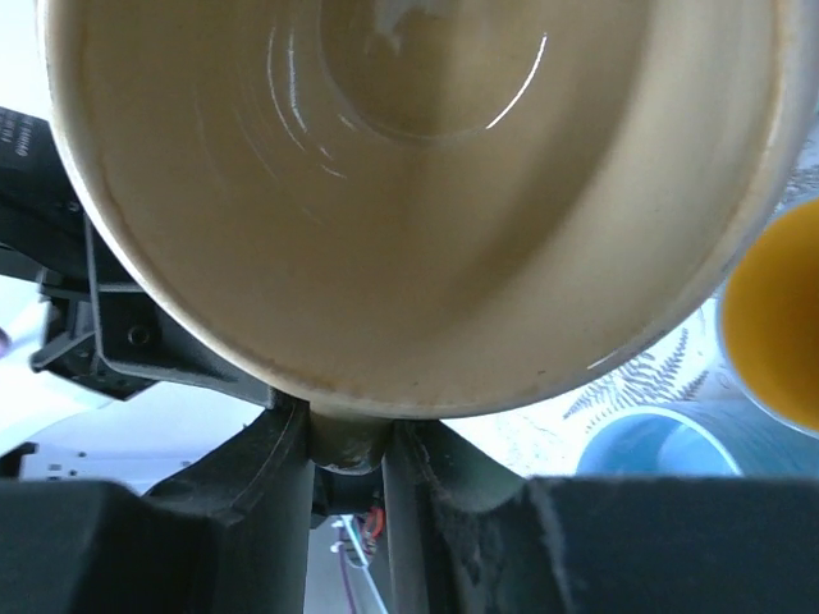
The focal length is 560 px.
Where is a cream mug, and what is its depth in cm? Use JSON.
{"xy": [428, 195], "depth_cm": 11.6}
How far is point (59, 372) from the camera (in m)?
0.296
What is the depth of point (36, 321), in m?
0.309
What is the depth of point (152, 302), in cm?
16.8
